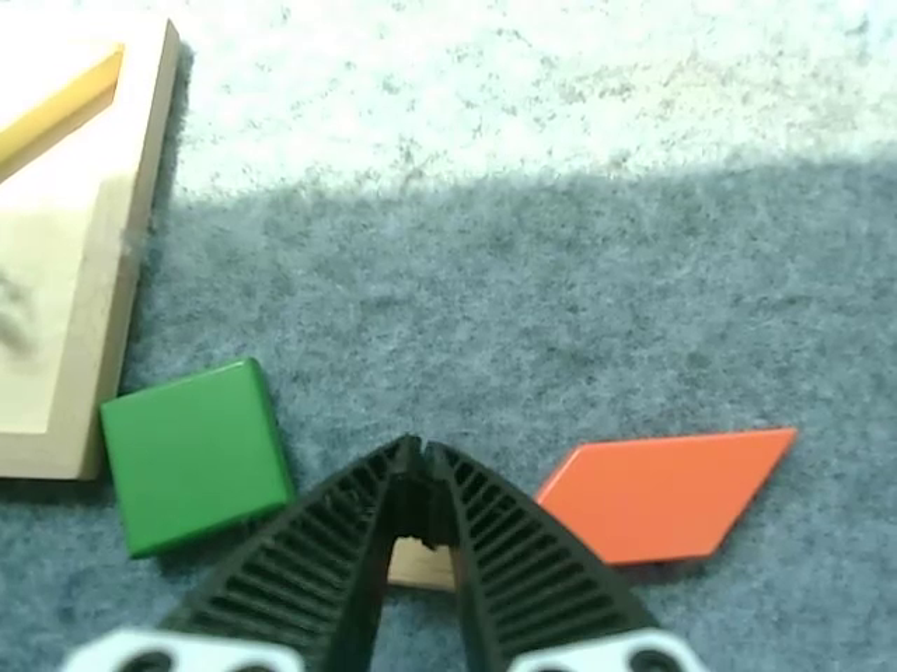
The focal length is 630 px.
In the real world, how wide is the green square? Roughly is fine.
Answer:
~4 centimetres
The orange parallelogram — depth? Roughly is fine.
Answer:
~13 centimetres
